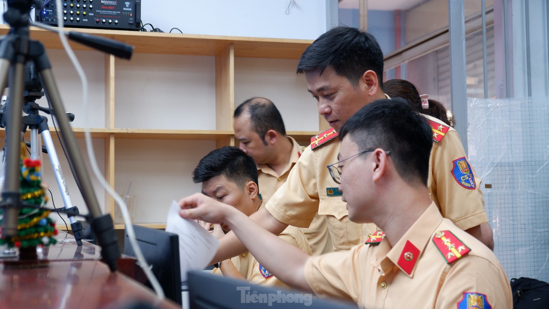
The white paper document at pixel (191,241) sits 1.7 meters from the camera.
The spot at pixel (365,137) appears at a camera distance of 1.8 meters.
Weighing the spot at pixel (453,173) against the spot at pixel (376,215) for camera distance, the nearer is the spot at pixel (376,215).
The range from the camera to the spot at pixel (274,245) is 1.9 meters.
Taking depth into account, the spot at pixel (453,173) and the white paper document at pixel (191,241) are 0.8 meters apart.
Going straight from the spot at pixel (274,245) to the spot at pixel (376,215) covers 0.3 meters.
